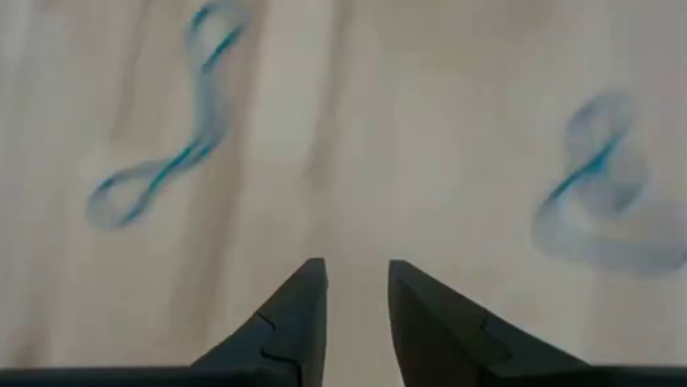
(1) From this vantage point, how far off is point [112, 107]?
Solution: 22.8 cm.
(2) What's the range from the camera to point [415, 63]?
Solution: 23.3 cm.
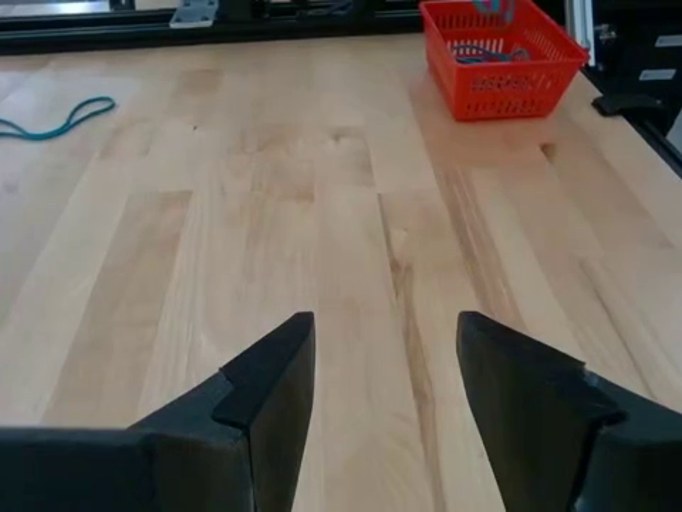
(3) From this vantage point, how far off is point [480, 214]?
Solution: 32.3 cm.
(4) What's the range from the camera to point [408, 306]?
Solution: 26.8 cm.
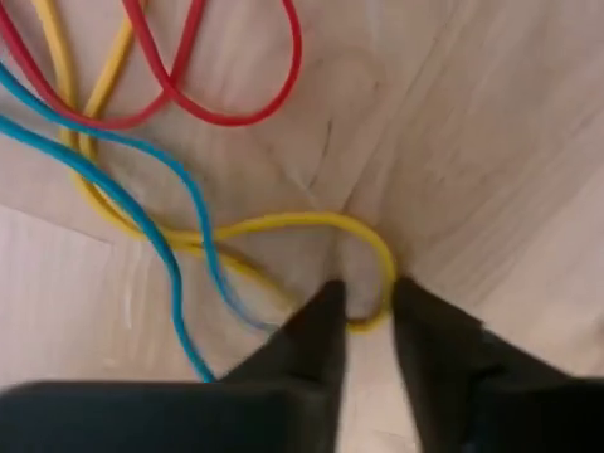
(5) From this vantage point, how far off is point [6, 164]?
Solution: 8.9 cm.
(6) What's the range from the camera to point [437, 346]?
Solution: 6.7 cm.
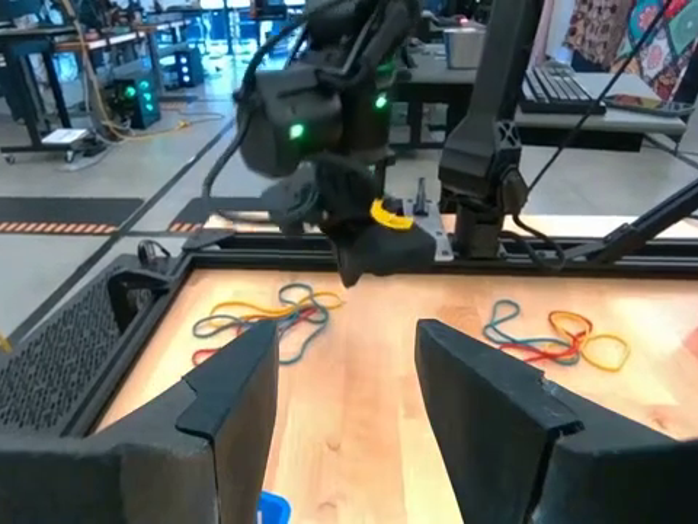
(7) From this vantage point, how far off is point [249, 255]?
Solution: 60.2 cm.
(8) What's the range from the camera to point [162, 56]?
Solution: 511.3 cm.
